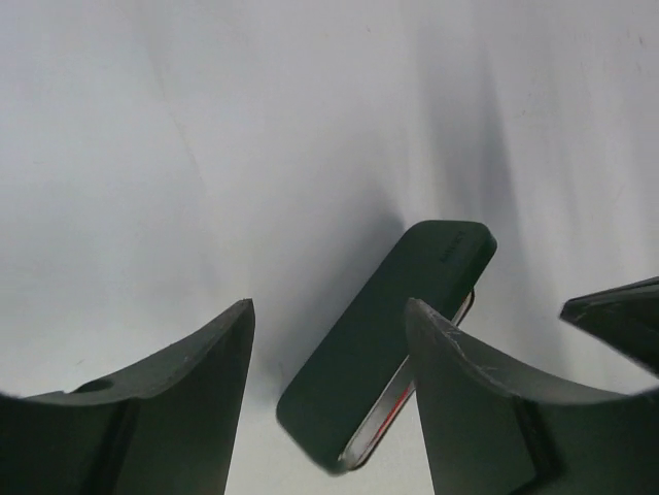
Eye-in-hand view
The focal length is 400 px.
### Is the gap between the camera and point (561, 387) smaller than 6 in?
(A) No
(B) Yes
(B) Yes

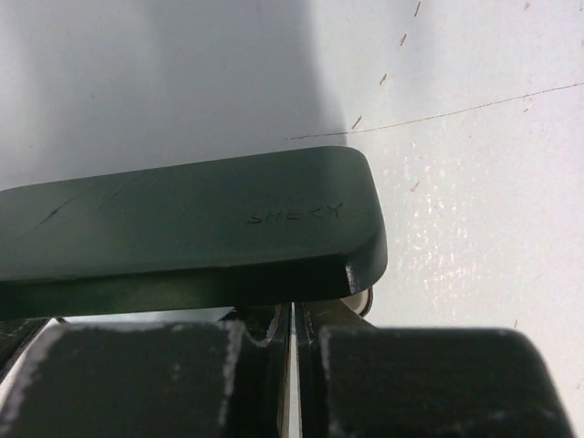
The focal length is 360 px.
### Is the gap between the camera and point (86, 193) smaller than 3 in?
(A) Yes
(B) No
(B) No

